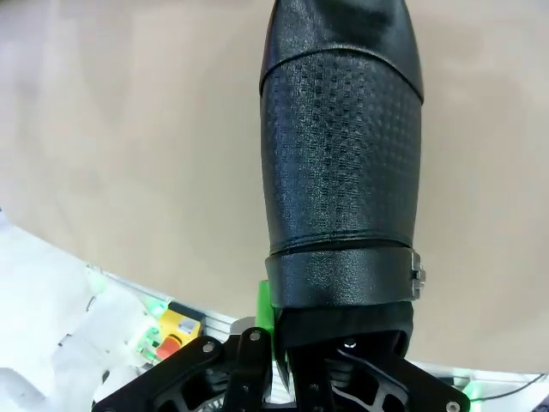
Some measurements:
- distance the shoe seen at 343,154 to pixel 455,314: 21.3 cm
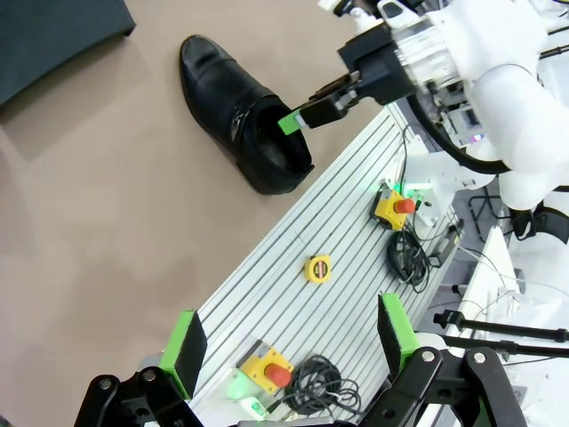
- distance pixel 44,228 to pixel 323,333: 60.8 cm
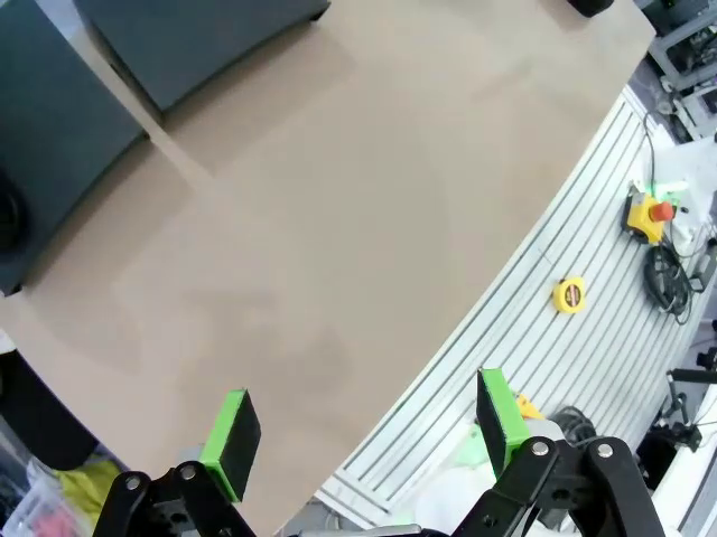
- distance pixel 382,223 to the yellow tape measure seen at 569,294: 40.1 cm
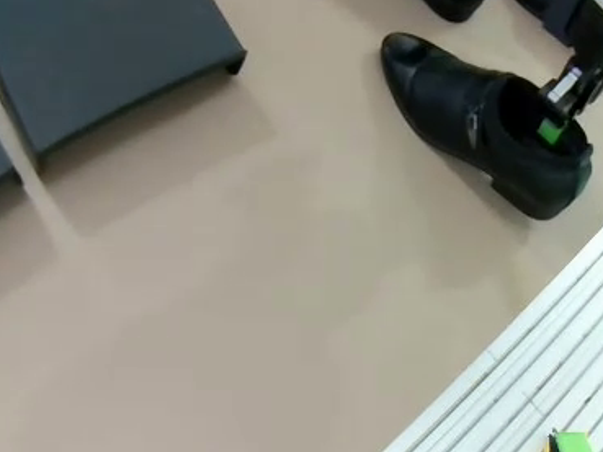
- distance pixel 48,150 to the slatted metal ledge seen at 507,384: 56.2 cm
